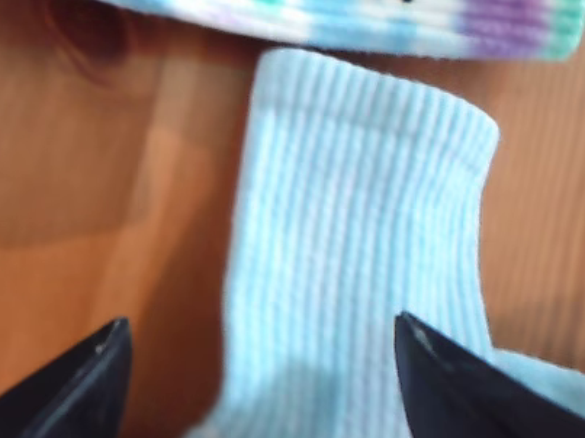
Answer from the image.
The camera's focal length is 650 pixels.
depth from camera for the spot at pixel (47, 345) 16.2 centimetres
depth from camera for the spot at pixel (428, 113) 16.3 centimetres
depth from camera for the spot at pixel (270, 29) 15.6 centimetres
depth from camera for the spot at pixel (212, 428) 13.3 centimetres
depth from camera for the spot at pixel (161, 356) 17.0 centimetres
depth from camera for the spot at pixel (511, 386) 10.2 centimetres
